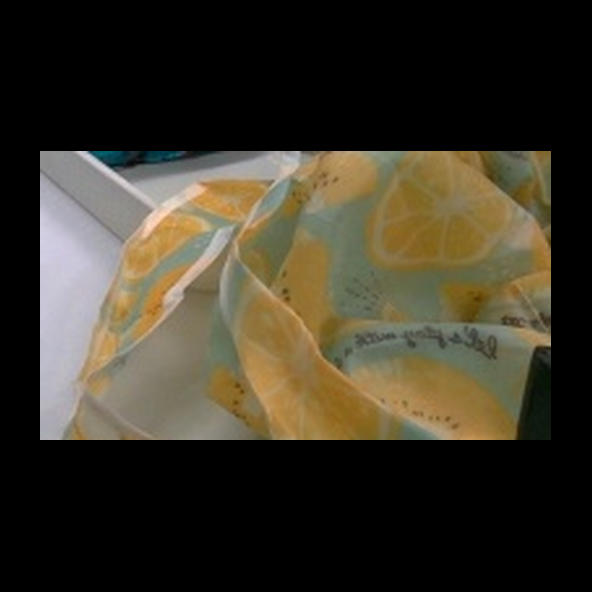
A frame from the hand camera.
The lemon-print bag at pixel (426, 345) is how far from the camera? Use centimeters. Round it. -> About 15 cm from the camera.
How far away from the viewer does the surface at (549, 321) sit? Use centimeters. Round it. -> 16 cm.
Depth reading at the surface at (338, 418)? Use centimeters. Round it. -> 13 cm, roughly.
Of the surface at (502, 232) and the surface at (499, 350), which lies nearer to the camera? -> The closer one is the surface at (499, 350).
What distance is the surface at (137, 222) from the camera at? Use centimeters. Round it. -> Looks like 27 cm.
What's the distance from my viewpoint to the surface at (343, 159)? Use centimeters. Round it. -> I'd say 15 cm.
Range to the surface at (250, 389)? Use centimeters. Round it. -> Maybe 14 cm.
